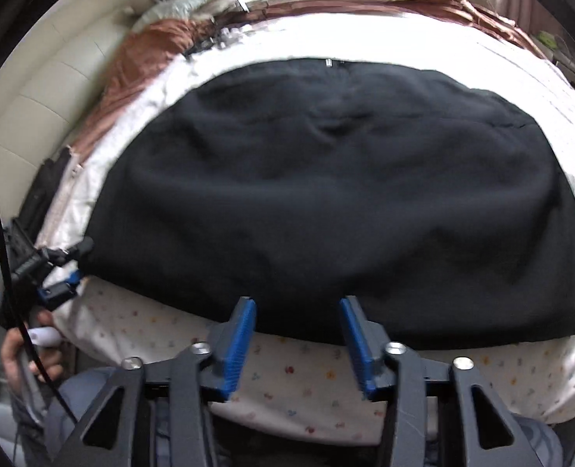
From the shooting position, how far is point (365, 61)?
26.4 cm

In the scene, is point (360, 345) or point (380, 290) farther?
point (380, 290)

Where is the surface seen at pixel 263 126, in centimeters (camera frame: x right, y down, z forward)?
(-2.6, -11.0, 22.9)

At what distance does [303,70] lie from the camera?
0.276 meters

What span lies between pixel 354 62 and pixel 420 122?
0.512 ft

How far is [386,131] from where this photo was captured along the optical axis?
0.193m

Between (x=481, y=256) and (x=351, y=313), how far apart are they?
0.104 m

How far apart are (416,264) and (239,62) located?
478mm

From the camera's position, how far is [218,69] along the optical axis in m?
0.396

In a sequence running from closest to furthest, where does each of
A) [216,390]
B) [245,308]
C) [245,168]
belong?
[216,390] → [245,308] → [245,168]

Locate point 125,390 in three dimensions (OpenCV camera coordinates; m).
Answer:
(-0.053, 0.049, 0.051)

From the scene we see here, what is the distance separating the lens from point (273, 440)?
0.121 m

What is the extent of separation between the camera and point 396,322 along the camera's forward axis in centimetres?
11.8

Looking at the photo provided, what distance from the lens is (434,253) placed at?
131 mm

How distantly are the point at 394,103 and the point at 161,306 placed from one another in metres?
0.301

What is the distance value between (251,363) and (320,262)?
8.6 cm

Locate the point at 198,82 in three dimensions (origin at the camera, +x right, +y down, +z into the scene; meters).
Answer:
(-0.182, -0.306, 0.389)

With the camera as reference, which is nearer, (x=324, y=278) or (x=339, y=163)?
(x=324, y=278)

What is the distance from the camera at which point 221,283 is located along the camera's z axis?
0.155 meters

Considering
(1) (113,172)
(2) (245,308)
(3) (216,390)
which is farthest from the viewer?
(1) (113,172)

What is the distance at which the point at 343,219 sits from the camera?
0.520 ft

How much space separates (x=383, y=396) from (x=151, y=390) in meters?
0.081
